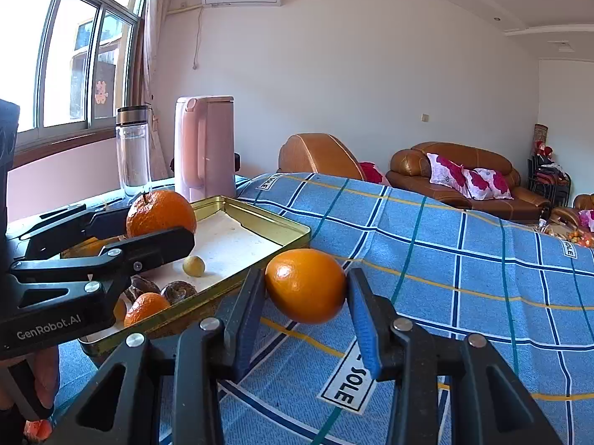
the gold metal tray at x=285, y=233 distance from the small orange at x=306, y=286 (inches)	9.7
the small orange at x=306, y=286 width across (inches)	1.4
